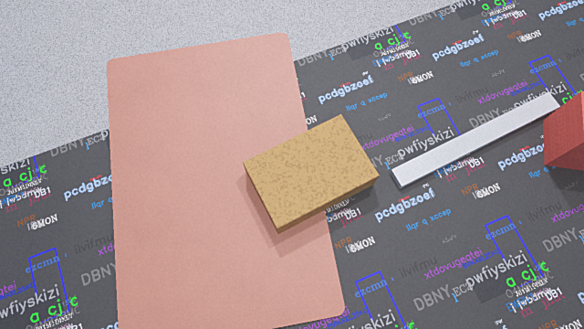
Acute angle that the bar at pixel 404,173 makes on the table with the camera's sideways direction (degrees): 27
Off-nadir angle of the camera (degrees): 19
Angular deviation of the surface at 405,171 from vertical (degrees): 90
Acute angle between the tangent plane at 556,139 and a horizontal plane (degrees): 90
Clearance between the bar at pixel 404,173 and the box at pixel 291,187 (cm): 2.7
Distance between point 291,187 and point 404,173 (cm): 15.0
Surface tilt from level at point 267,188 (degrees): 0
